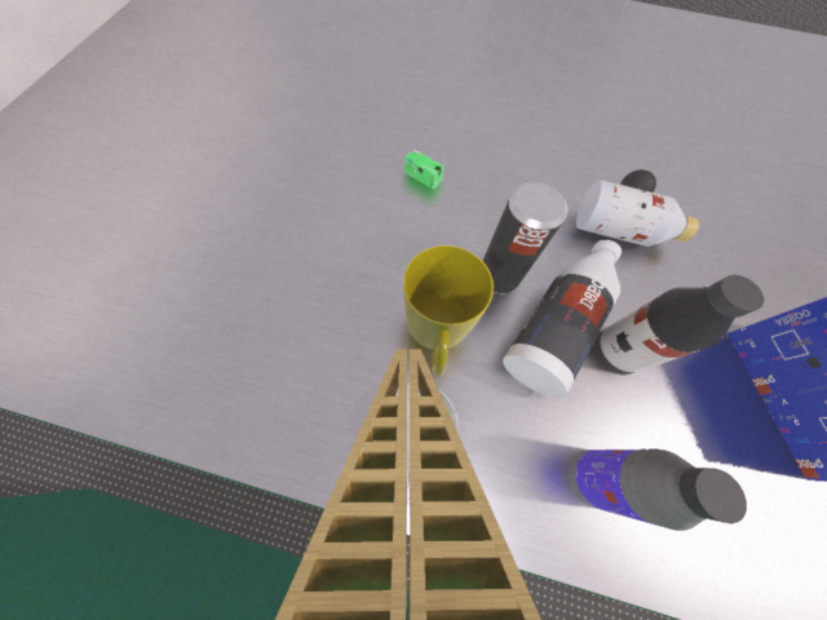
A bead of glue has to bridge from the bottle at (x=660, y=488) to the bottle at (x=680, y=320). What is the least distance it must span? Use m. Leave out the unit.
0.088
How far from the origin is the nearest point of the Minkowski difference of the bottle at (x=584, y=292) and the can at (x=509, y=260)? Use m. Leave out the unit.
0.029
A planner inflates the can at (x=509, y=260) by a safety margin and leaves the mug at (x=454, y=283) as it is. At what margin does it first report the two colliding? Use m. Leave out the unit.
0.033
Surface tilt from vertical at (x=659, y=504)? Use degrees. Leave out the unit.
26
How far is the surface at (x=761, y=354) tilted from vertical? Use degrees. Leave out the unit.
0
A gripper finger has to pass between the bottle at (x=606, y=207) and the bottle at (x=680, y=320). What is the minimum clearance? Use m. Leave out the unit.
0.116
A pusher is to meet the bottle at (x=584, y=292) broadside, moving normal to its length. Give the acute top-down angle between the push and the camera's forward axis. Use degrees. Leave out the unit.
54
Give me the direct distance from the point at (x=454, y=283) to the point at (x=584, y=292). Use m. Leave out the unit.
0.134
